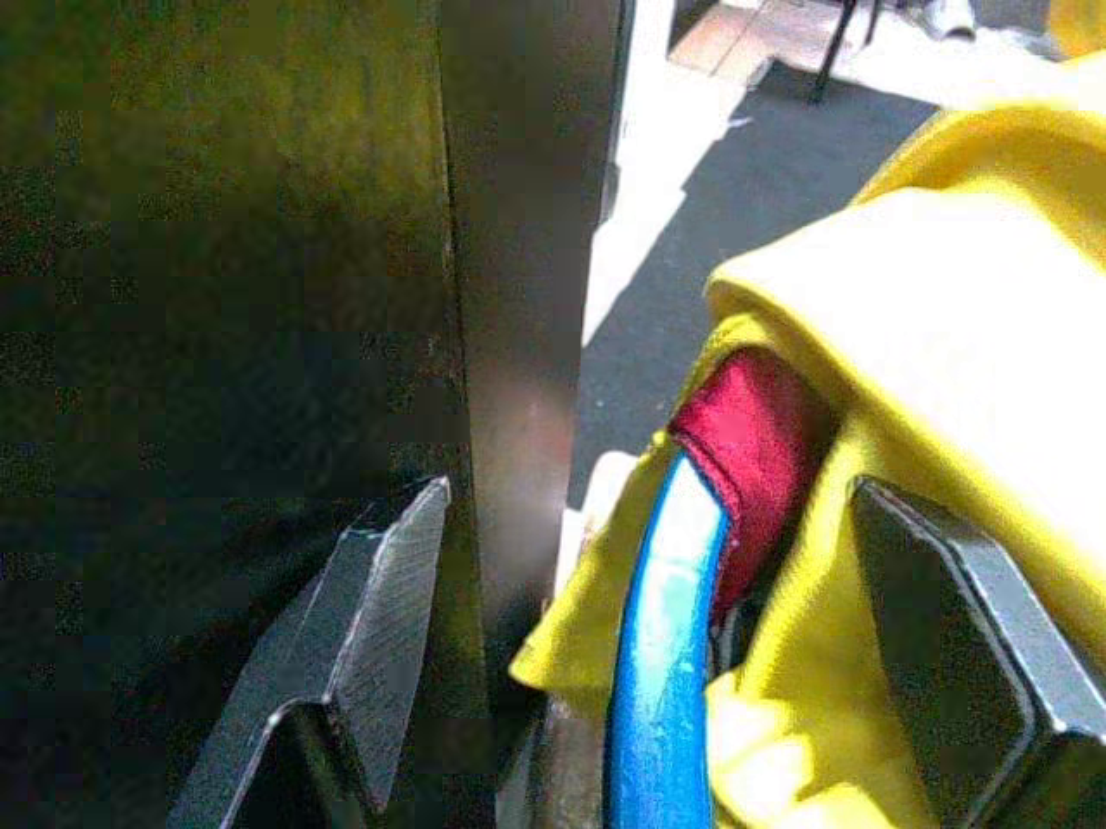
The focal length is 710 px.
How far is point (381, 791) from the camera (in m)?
0.079
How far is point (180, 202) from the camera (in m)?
0.067
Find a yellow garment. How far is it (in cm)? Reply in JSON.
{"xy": [939, 310], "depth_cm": 10.9}
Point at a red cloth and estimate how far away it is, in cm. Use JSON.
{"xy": [754, 430], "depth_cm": 11.4}
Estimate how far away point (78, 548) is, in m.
0.071
